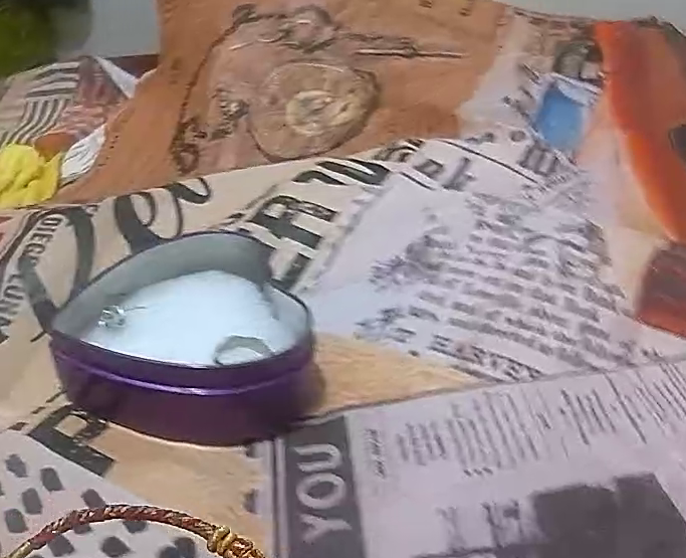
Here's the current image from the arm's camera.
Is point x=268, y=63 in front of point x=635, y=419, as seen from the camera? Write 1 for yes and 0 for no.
0
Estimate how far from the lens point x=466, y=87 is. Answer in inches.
around 21.4 inches
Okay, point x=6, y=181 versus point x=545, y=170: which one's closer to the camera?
point x=545, y=170
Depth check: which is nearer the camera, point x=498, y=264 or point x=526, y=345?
point x=526, y=345
